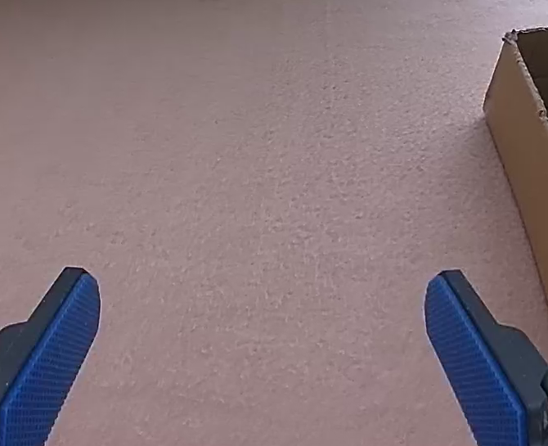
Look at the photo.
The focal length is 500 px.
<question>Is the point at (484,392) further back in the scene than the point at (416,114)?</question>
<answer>No.</answer>
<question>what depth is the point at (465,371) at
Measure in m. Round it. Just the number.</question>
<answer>0.09</answer>
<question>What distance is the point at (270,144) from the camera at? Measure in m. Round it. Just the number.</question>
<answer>0.28</answer>
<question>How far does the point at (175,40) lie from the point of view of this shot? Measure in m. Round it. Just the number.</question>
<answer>0.32</answer>
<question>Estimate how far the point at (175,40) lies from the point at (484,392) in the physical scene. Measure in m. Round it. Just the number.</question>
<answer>0.31</answer>
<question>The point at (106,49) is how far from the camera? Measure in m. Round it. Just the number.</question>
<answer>0.33</answer>
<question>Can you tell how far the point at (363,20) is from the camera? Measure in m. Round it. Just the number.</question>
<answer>0.32</answer>
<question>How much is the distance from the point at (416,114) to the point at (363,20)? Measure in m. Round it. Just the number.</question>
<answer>0.09</answer>
